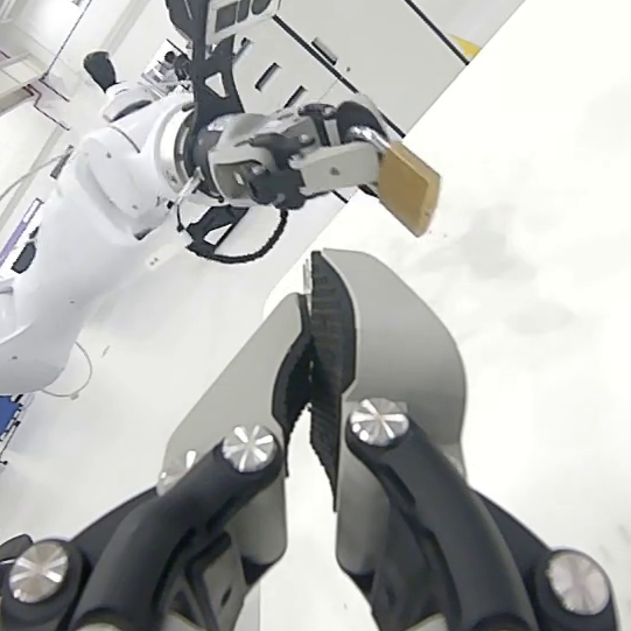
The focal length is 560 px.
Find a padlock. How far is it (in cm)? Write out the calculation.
Location: (413, 186)
Endpoints: (379, 165), (435, 211)
Size in pixels = sqrt((435 - 379)**2 + (211 - 165)**2) = 72 px
Actual size ~ 3.9 cm
Distance = focal length * actual size / size in pixels = 560 * 3.9 / 72 = 30.3 cm
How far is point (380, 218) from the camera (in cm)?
57.9
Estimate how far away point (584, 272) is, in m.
0.306
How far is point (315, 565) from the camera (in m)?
0.349
